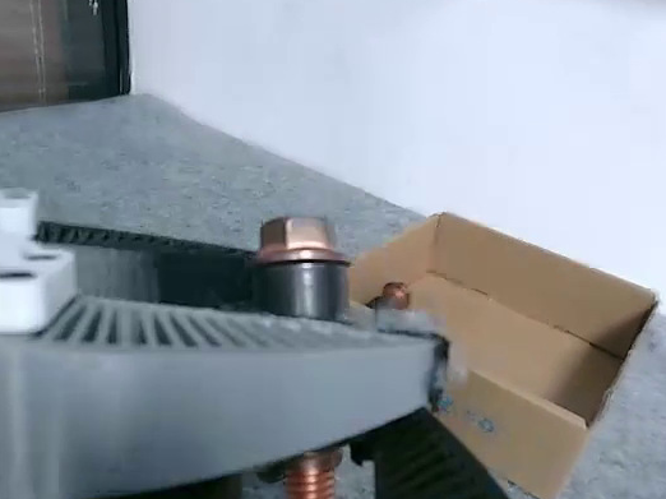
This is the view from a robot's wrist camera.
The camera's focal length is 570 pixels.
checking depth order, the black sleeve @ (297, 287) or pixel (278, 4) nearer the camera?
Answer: The black sleeve @ (297, 287).
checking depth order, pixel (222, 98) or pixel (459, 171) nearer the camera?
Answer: Pixel (459, 171).
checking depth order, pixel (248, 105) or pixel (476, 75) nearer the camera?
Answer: Pixel (476, 75).
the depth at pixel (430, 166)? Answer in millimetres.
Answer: Approximately 512 mm.
